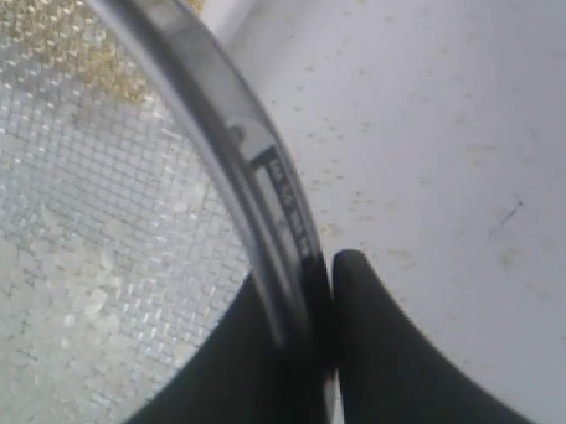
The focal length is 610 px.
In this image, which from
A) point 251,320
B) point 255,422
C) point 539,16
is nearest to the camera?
point 255,422

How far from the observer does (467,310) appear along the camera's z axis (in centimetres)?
22.4

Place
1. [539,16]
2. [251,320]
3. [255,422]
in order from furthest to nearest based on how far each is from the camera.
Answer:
[539,16]
[251,320]
[255,422]

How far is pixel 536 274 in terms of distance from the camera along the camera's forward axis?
0.217 m

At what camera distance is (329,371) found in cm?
8.5

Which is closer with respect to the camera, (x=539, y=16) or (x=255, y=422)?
(x=255, y=422)

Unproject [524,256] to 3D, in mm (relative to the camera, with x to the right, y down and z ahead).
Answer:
(85, 15, 217)

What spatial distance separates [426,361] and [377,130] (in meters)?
0.146

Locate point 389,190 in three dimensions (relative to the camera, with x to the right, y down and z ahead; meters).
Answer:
(0.038, -0.008, 0.220)

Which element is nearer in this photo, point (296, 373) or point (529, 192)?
point (296, 373)

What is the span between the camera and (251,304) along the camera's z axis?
0.097 meters

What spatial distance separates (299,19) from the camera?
0.212m

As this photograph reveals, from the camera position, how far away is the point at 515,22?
0.201 metres

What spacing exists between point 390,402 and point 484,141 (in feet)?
0.505

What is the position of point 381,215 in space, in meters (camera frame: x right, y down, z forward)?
(0.036, 0.001, 0.222)

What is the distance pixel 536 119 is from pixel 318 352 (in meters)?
0.150

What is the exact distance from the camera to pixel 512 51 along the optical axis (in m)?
0.203

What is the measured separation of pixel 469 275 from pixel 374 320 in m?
0.142

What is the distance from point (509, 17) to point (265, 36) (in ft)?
0.277

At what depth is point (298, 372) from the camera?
89 mm

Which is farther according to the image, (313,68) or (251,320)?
(313,68)

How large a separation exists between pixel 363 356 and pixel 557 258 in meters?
0.154

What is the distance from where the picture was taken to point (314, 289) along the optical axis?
0.319 ft
